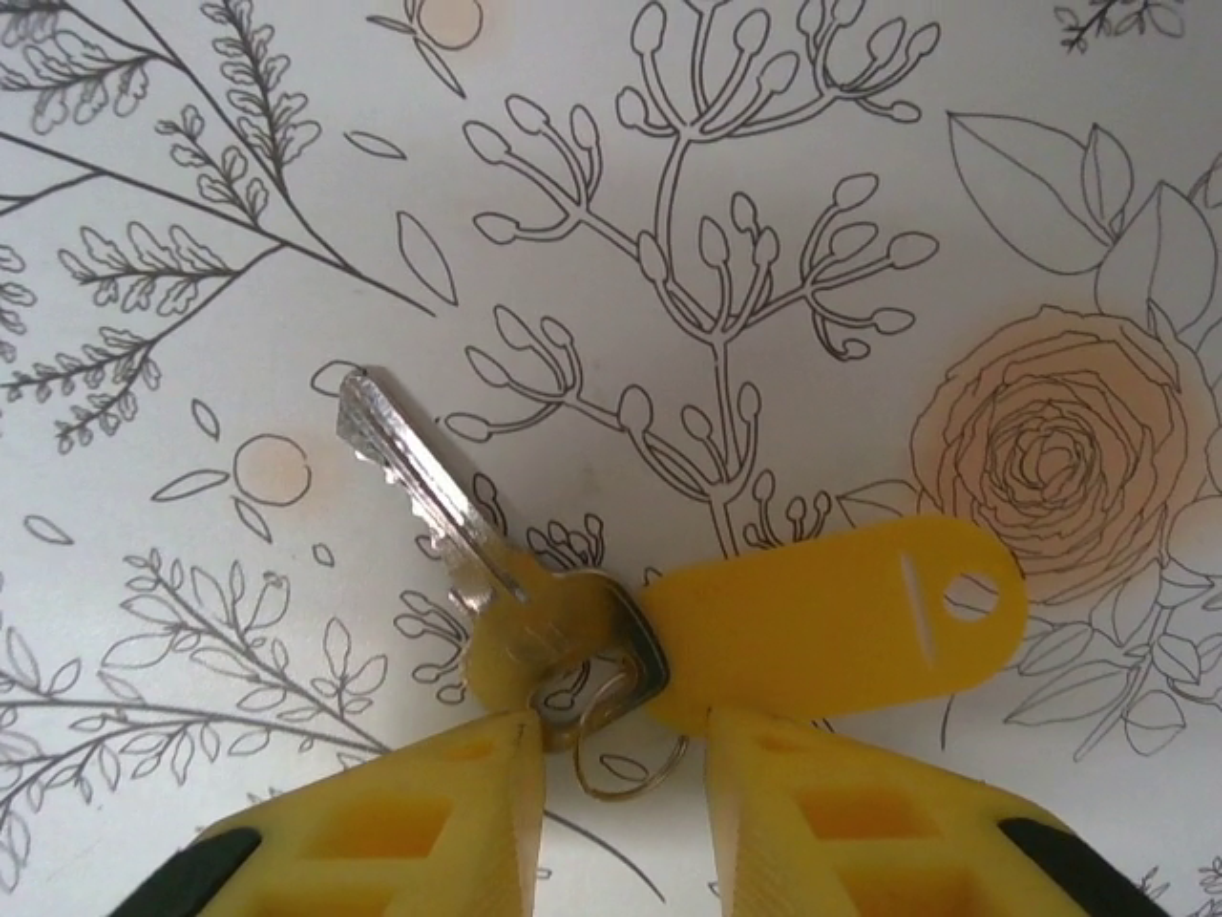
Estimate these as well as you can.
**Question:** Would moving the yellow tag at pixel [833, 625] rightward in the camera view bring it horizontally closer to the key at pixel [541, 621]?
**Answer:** No

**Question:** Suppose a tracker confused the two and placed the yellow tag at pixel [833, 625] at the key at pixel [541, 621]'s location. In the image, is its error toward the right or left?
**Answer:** Left

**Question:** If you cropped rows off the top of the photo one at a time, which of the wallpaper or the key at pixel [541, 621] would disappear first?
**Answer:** The wallpaper

